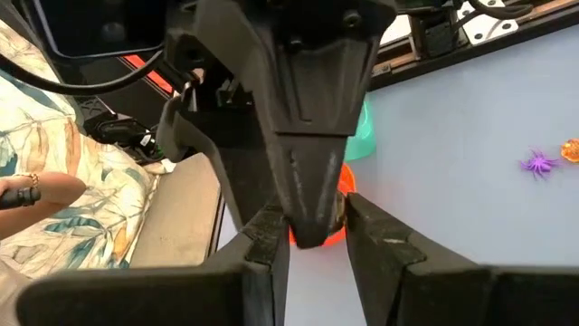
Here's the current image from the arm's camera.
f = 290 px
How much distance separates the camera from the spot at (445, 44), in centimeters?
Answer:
37.4 cm
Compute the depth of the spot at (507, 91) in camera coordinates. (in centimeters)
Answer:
34.1 cm
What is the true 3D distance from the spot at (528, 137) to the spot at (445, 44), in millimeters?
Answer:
151 mm
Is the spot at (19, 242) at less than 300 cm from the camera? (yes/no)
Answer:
yes
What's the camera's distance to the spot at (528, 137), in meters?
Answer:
0.304 m
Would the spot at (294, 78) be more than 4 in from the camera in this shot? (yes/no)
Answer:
no
